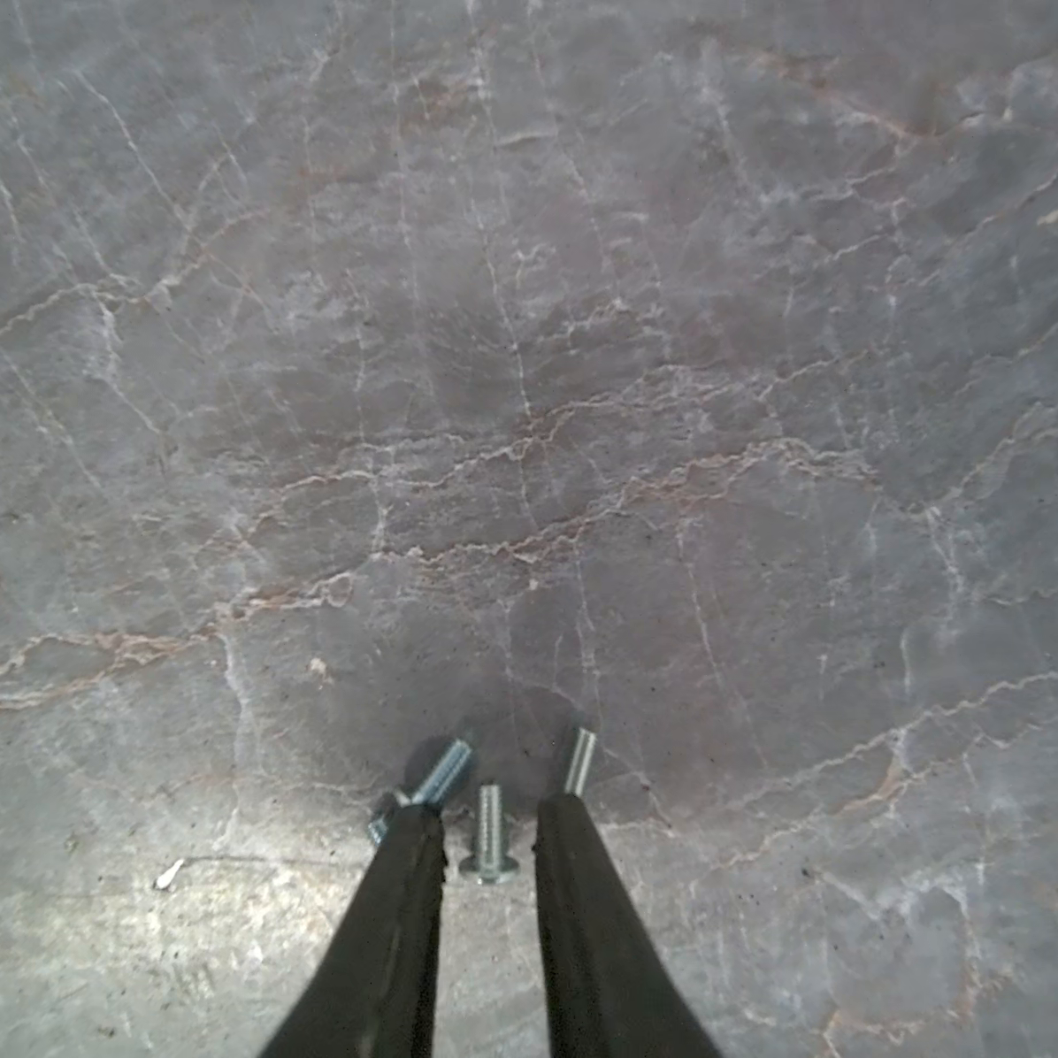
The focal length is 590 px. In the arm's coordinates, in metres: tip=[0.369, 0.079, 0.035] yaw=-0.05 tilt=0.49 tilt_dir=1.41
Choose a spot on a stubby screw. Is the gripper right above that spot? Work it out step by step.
Stubby screw: pixel (440, 783)
Spot straight below the gripper: (485, 783)
Error right in the picture: about -0.008 m
Error up in the picture: about 0.001 m
Picture right, in the arm's axes = (cos(yaw), sin(yaw)) = (cos(-0.05), sin(-0.05)) = (0.999, -0.050)
Picture up, in the arm's axes = (-sin(yaw), cos(yaw)) = (0.050, 0.999)
Move = error right * picture right + error up * picture up = -0.008 * (0.999, -0.050) + 0.001 * (0.050, 0.999) = (-0.008, 0.001) m
Target = tip + move = (0.369, 0.079) + (-0.008, 0.001) = (0.361, 0.080) m
Distance to move = sqrt((-0.008)^2 + 0.001^2) = 0.008 m
Lined up (within 0.02 m)? 0.008 < 0.02, so yes
